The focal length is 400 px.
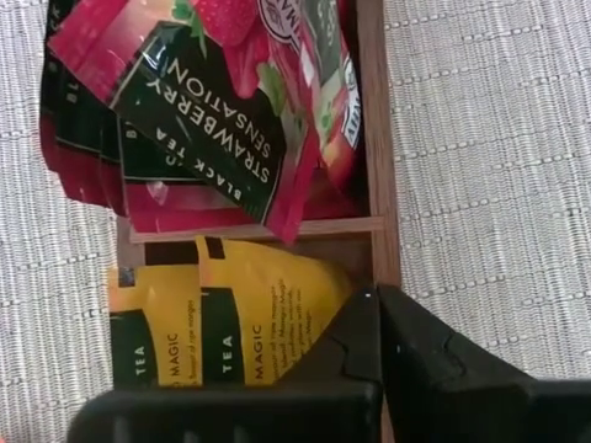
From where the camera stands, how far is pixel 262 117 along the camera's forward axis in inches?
3.74

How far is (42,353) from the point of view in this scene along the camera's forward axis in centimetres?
16.0

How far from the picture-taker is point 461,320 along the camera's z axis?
14.3 centimetres

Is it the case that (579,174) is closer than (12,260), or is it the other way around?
(579,174)

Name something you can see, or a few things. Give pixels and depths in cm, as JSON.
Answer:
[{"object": "tray wall", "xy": [379, 148], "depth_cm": 10.9}]

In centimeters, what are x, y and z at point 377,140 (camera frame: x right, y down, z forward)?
(2.3, -2.2, 10.9)

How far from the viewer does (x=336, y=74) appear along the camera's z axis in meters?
0.100

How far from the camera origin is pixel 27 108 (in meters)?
0.163

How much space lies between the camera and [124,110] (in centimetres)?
8.4

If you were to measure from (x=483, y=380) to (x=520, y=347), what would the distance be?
106 millimetres

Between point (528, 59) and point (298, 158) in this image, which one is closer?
point (298, 158)

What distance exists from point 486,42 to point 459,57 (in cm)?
1.2

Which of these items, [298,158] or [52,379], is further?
[52,379]

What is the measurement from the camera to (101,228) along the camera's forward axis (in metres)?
0.158

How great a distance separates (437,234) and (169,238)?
9.3cm

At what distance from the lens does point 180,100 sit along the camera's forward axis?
3.43 inches

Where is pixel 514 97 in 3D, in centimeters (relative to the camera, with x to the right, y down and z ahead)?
(8.2, -4.7, 14.3)

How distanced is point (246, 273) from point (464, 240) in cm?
8.8
